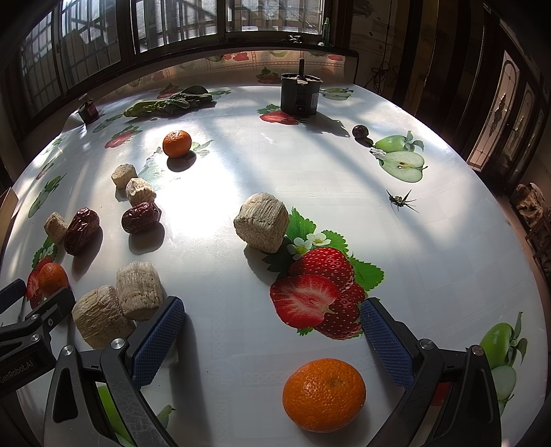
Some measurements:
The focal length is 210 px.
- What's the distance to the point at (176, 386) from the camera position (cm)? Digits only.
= 8.3
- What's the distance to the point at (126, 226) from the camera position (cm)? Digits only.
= 13.1
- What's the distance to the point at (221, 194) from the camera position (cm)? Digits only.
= 16.6
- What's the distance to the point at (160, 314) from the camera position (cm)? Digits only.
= 8.5
